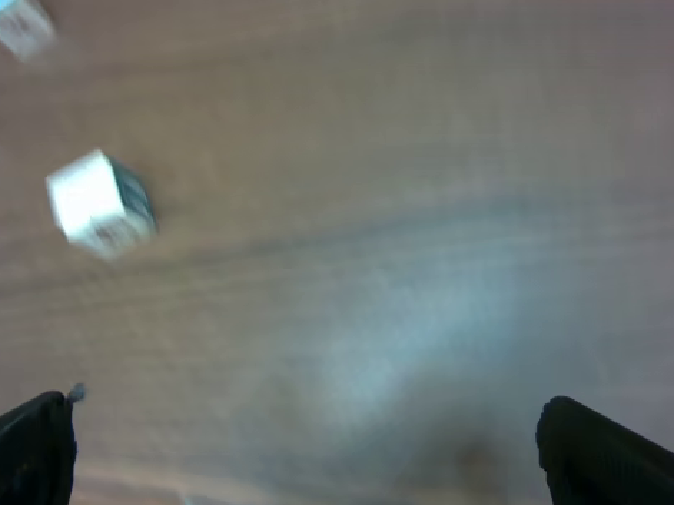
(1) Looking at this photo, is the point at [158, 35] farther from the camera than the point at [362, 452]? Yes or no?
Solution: yes
